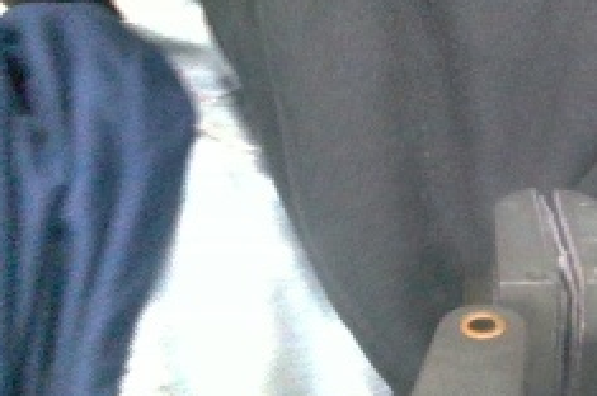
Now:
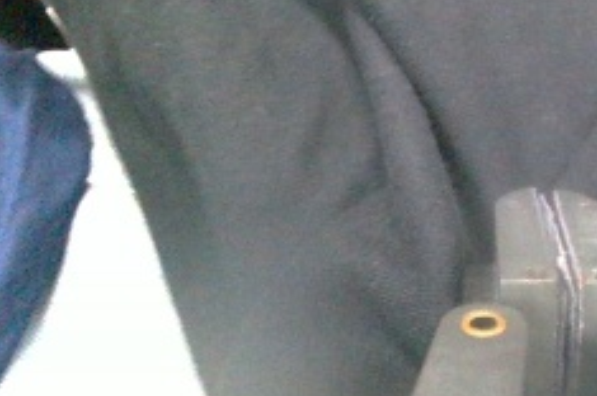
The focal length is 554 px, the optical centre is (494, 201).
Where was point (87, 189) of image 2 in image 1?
[195, 136]
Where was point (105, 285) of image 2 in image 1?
[223, 221]
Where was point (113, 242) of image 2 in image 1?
[225, 183]
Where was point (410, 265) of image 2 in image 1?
[546, 170]
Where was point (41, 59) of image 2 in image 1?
[133, 25]
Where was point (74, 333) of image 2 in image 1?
[201, 264]
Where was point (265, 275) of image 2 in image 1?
[405, 185]
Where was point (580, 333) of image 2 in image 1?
moved
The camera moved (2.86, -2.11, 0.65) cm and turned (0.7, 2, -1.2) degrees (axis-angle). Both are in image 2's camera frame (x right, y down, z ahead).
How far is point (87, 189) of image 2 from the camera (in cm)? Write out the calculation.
Match in image 1: (195, 136)
Lens distortion: small
With the camera's turn undone = (195, 136) rotated by (-0.7, -2, 1.2) degrees = (171, 135)
Disparity in x = 171 - 87 = 84 px
Pixels from centre = 171 - 494 = -323 px
Depth = (focal length * move right - pixels from centre * move ahead) / disparity = (554 * 2.86 - (-323) * 0.65) / 84 = (1584.44 - (-209.95)) / 84 = 1794.39 / 84 = 21.4 cm
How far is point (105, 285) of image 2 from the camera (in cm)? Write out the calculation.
Match in image 1: (223, 221)
Lens distortion: small
With the camera's turn undone = (223, 221) rotated by (-0.7, -2, 1.2) degrees = (198, 222)
Disparity in x = 198 - 105 = 93 px
Pixels from centre = 198 - 494 = -296 px
Depth = (focal length * move right - pixels from centre * move ahead) / disparity = (554 * 2.86 - (-296) * 0.65) / 93 = (1584.44 - (-192.4)) / 93 = 1776.84 / 93 = 19.1 cm
